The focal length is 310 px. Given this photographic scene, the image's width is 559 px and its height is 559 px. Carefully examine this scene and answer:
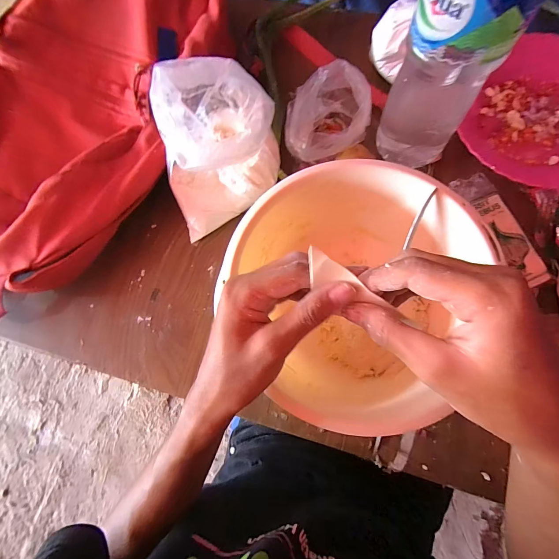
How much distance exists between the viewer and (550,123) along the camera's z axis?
393 millimetres

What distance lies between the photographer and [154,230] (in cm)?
41.1

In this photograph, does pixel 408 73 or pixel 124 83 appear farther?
pixel 124 83

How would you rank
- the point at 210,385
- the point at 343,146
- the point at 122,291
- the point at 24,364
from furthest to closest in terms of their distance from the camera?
the point at 24,364 → the point at 122,291 → the point at 343,146 → the point at 210,385

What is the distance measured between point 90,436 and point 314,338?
1114mm

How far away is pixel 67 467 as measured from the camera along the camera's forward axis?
1060mm

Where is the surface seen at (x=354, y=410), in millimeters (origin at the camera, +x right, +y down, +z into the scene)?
(64, 113, 265)

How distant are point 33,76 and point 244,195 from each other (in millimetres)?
351

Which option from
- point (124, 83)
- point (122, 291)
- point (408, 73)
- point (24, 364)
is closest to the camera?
point (408, 73)

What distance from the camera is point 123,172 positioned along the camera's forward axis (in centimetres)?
36.1

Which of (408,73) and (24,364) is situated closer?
(408,73)

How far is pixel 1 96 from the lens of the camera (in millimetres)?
419

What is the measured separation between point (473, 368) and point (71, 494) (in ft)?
4.505

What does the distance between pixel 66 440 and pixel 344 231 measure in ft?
4.117

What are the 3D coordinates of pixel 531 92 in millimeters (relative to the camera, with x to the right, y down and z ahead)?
(336, -249, 410)

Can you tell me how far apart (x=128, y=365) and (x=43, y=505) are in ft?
3.695

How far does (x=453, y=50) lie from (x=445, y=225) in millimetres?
143

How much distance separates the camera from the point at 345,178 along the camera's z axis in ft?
1.030

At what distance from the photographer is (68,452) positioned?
1.067m

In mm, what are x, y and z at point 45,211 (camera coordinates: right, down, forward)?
(-258, -75, 338)

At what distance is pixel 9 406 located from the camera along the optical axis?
1114mm

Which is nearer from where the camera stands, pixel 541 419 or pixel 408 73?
pixel 541 419

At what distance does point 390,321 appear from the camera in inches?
7.06
